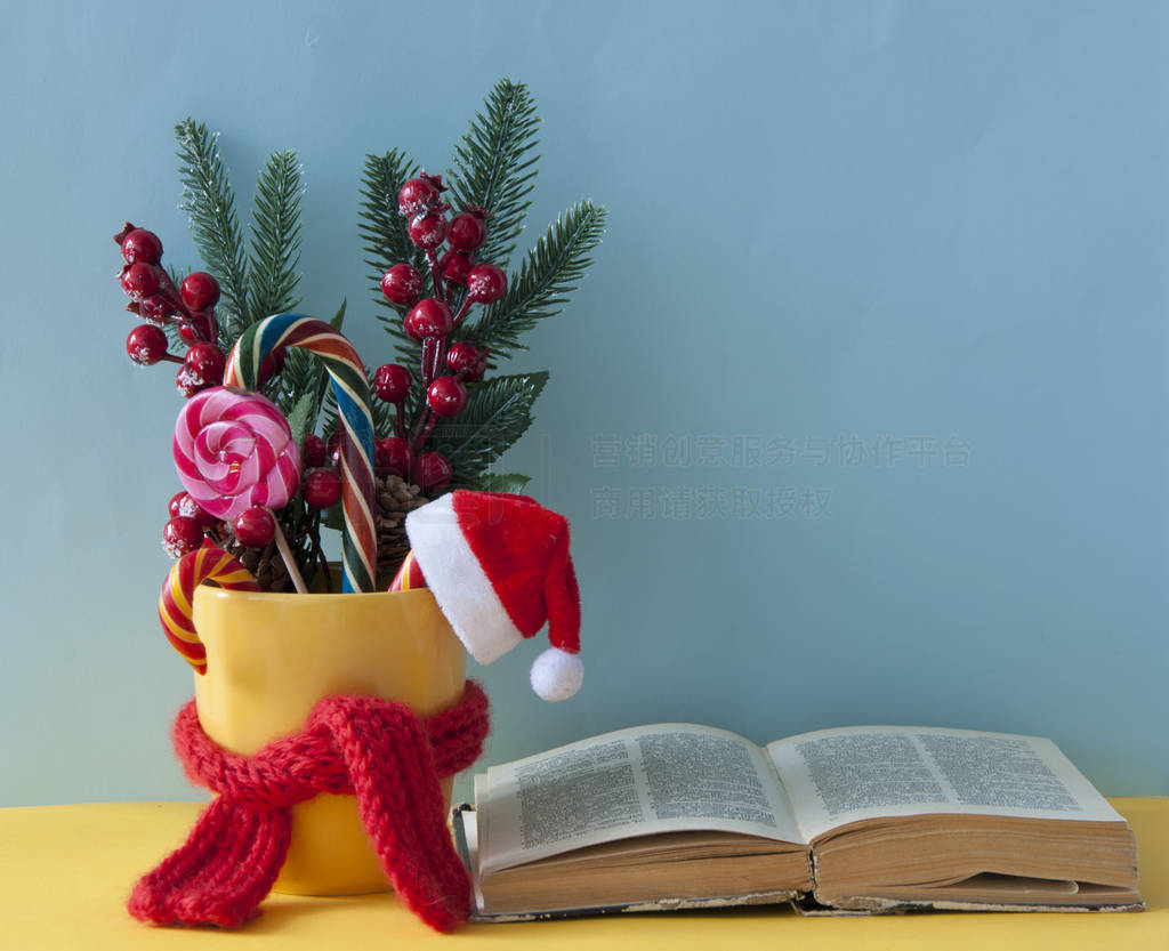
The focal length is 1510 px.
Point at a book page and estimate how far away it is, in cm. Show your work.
Location: (928, 775)
Edge pixels: (778, 768), (1089, 782)
Size in pixels = √((1089 - 778)² + (782 - 768)²) = 311 px
True size ≈ 12.9 cm
Distance = focal length · true size / size in pixels = 1510 · 12.9 / 311 = 62.6 cm
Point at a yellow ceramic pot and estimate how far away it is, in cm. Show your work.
Location: (306, 671)
Edge pixels: (315, 595), (325, 894)
Size in pixels = √((325 - 315)² + (894 - 595)²) = 299 px
True size ≈ 11.2 cm
Distance = focal length · true size / size in pixels = 1510 · 11.2 / 299 = 56.6 cm
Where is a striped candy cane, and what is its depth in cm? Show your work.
Location: (349, 424)
Edge pixels: (284, 314), (373, 587)
Size in pixels = √((373 - 284)² + (587 - 314)²) = 287 px
True size ≈ 11.0 cm
Distance = focal length · true size / size in pixels = 1510 · 11.0 / 287 = 57.9 cm
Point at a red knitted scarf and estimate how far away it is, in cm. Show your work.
Location: (297, 775)
Edge pixels: (139, 881), (476, 758)
Size in pixels = √((476 - 139)² + (881 - 758)²) = 359 px
True size ≈ 13.2 cm
Distance = focal length · true size / size in pixels = 1510 · 13.2 / 359 = 55.5 cm
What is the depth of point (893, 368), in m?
0.713
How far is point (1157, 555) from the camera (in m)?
0.722
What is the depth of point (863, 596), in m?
0.722
